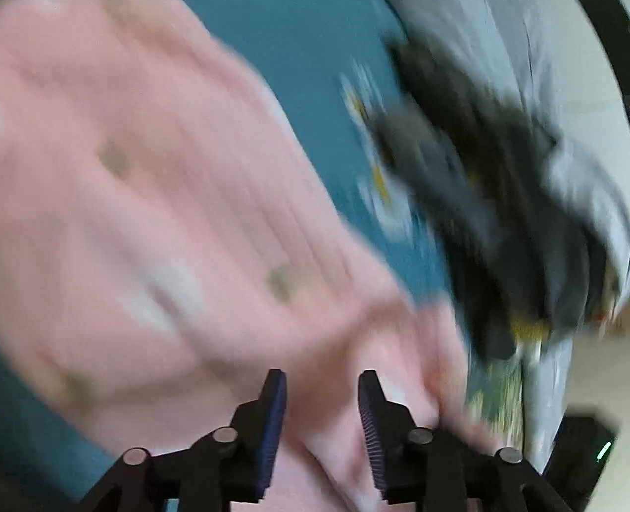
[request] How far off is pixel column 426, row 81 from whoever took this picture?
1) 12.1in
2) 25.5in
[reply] 1) 12.1in
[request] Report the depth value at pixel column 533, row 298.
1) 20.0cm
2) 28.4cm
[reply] 2) 28.4cm
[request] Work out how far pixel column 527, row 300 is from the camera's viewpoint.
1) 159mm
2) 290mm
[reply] 2) 290mm
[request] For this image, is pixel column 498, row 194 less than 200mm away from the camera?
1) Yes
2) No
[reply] 2) No
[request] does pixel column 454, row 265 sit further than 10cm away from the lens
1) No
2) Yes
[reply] 2) Yes
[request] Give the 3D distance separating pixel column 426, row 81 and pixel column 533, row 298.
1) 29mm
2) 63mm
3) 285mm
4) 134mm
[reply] 3) 285mm
